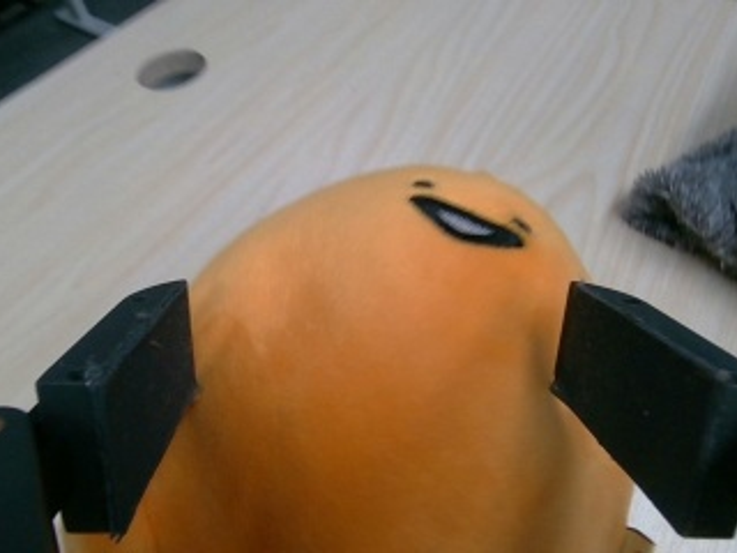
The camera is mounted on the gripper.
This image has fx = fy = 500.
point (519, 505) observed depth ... 4 inches
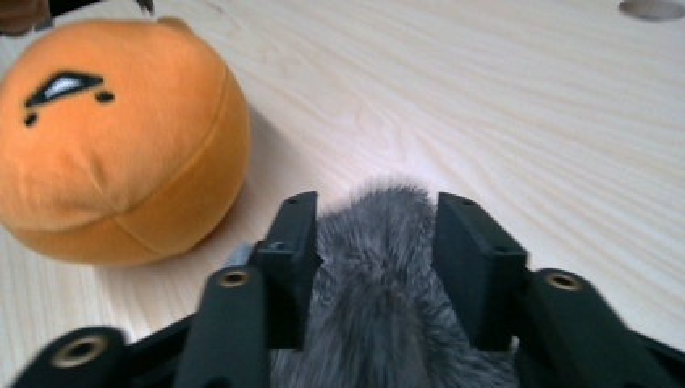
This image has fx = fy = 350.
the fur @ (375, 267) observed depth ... 5 inches
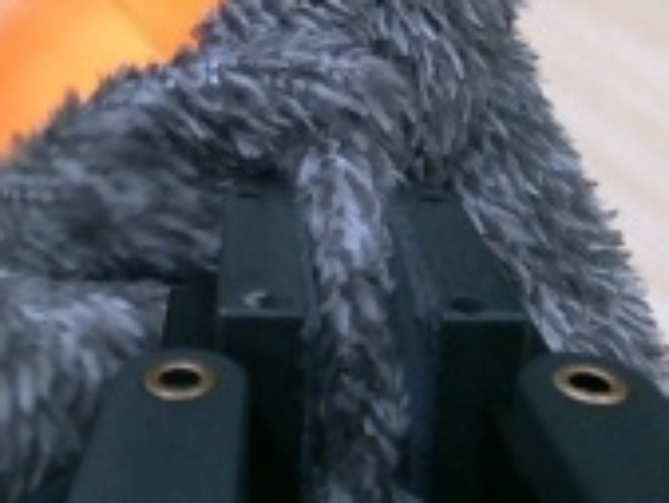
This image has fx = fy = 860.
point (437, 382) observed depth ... 3 inches
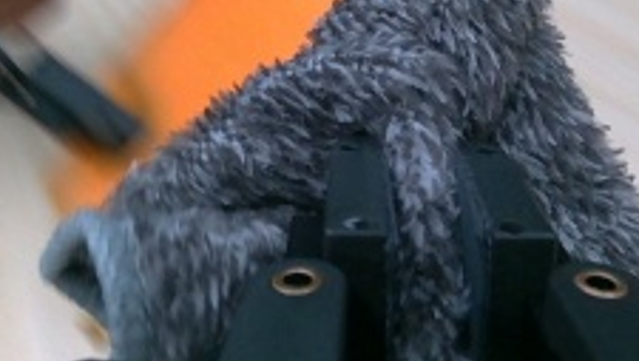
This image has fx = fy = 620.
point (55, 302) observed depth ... 9 inches
